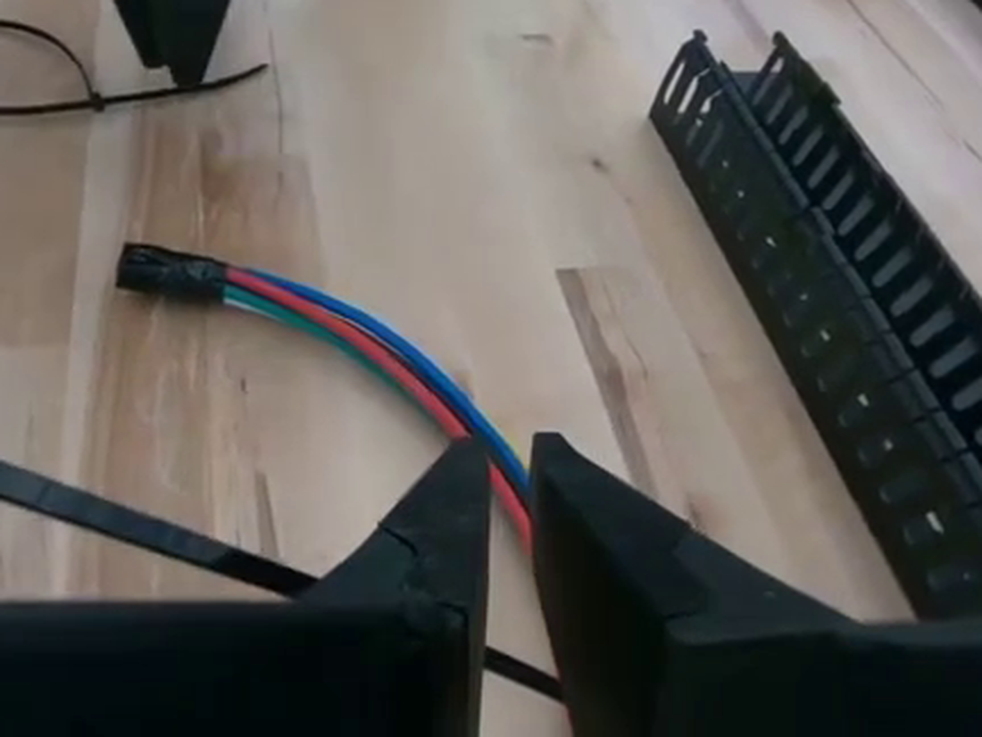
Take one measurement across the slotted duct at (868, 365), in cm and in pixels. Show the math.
Physical size ~ 7.4 cm
Edge pixels: (807, 411), (971, 290)
Size in pixels = sqrt((971 - 807)**2 + (411 - 290)**2) = 204 px
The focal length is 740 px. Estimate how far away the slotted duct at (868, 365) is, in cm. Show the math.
Depth = focal length * physical size / size in pixels = 740 * 7.4 / 204 = 26.8 cm
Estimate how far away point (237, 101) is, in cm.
32.2
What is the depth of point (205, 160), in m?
0.299
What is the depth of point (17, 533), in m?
0.204
